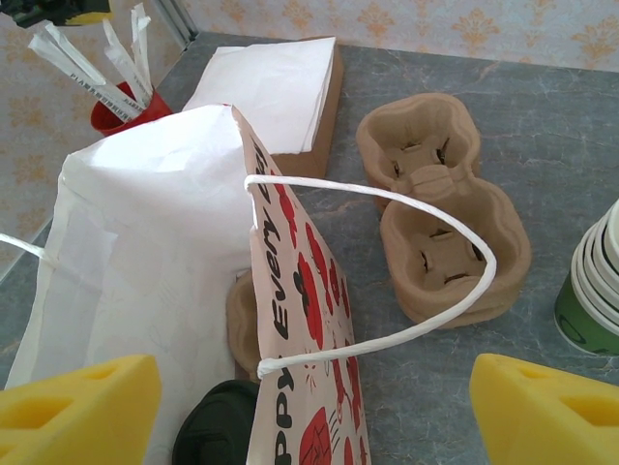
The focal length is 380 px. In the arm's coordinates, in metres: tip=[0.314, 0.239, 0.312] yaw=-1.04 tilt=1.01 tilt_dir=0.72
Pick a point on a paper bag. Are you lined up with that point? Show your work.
Paper bag: pixel (310, 416)
Going straight down, the gripper lands at: (406, 426)
Offset right in the picture ~ -0.029 m
Offset up in the picture ~ -0.004 m
Picture right, in the arm's axes = (cos(yaw), sin(yaw)) = (cos(-1.04), sin(-1.04)) = (0.506, -0.862)
Picture up, in the arm's axes = (-sin(yaw), cos(yaw)) = (0.862, 0.506)
Move = offset right * picture right + offset up * picture up = -0.029 * (0.506, -0.862) + (-0.004) * (0.862, 0.506) = (-0.018, 0.023) m
Goal = tip + move = (0.314, 0.239) + (-0.018, 0.023) = (0.296, 0.262) m
Distance to move = sqrt((-0.018)**2 + 0.023**2) = 0.029 m
Lined up (within 0.02 m)? 0.029 >= 0.02, so no
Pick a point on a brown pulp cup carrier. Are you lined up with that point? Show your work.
Brown pulp cup carrier: pixel (418, 140)
Going straight down, the gripper lands at: (406, 426)
Offset right in the picture ~ 0.048 m
Offset up in the picture ~ 0.263 m
Picture right, in the arm's axes = (cos(yaw), sin(yaw)) = (cos(-1.04), sin(-1.04)) = (0.506, -0.862)
Picture up, in the arm's axes = (-sin(yaw), cos(yaw)) = (0.862, 0.506)
Move = offset right * picture right + offset up * picture up = 0.048 * (0.506, -0.862) + 0.263 * (0.862, 0.506) = (0.251, 0.092) m
Goal = tip + move = (0.314, 0.239) + (0.251, 0.092) = (0.565, 0.331) m
Distance to move = sqrt(0.251**2 + 0.092**2) = 0.267 m
Lined up (within 0.02 m)? 0.267 >= 0.02, so no
